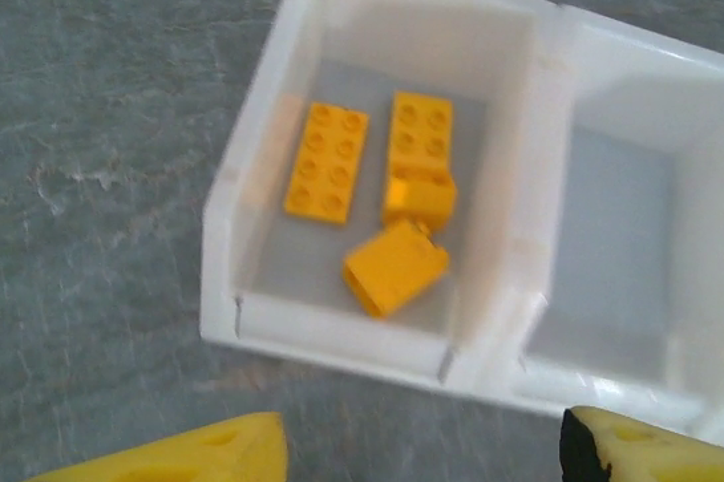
**Question:** Determine whether the gripper fingers lie to the left or right of the tray at (x=393, y=345) in image coordinates.
**Answer:** right

**Question:** Is a 0.08 m forward movement of the gripper going to overshoot the tray at (x=393, y=345) with the fingertips? Reply YES or NO.
**Answer:** NO

**Question:** Answer right or left: which side of the yellow-orange legos is the gripper on in the image?
**Answer:** right

